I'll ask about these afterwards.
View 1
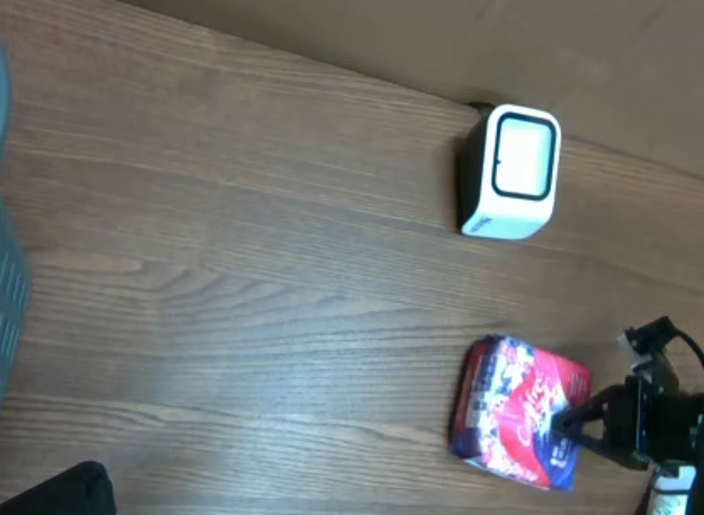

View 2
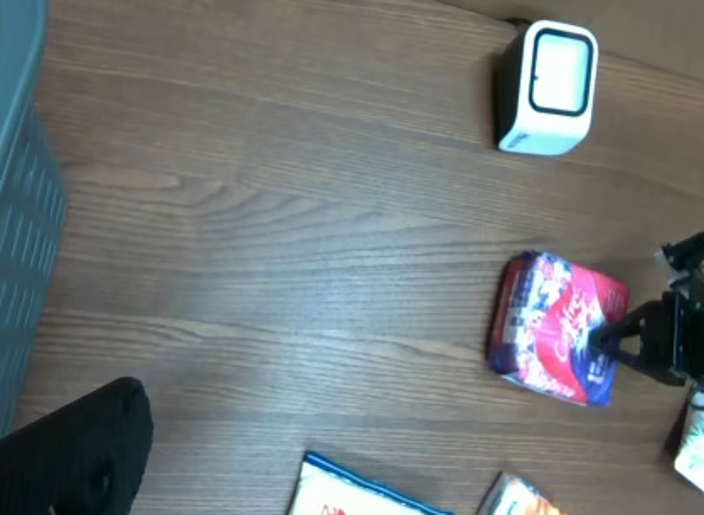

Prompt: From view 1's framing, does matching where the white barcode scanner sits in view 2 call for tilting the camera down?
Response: yes

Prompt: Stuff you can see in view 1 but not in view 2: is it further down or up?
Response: up

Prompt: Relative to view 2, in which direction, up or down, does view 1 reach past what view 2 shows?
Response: up

